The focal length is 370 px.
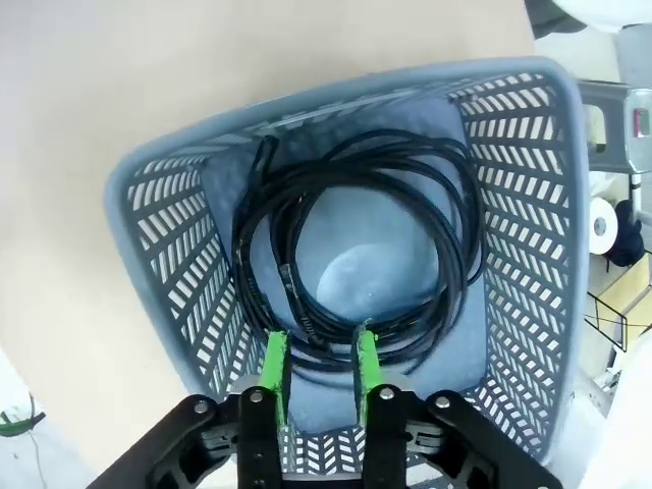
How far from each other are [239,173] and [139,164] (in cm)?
12.5

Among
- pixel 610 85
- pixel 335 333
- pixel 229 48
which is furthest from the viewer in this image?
pixel 610 85

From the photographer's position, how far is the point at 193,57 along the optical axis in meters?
0.23

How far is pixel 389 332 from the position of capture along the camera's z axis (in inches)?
11.72

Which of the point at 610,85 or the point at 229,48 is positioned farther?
the point at 610,85

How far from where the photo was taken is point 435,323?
295mm

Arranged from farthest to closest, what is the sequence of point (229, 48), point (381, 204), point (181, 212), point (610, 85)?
point (610, 85), point (381, 204), point (229, 48), point (181, 212)

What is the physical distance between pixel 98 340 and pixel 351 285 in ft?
0.79

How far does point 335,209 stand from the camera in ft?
0.89

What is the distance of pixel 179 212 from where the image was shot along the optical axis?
0.20 metres

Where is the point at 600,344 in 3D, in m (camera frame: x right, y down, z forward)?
(1.421, 0.476, 1.484)

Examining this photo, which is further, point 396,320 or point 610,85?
point 610,85

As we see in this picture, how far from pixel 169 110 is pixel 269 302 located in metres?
0.17

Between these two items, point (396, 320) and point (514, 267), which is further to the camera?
point (396, 320)

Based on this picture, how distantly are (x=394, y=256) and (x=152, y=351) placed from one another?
230 millimetres

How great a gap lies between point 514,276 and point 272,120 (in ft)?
0.67

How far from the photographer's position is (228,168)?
25.3 cm

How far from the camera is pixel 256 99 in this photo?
24.3 centimetres

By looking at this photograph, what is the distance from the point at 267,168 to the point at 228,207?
4.1 centimetres

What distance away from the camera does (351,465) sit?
29.8 cm

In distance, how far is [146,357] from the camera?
0.994 feet

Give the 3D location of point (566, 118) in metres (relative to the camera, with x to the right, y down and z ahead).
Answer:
(0.120, -0.066, 0.147)

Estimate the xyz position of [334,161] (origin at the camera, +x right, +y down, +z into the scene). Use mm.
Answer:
(7, -64, 253)
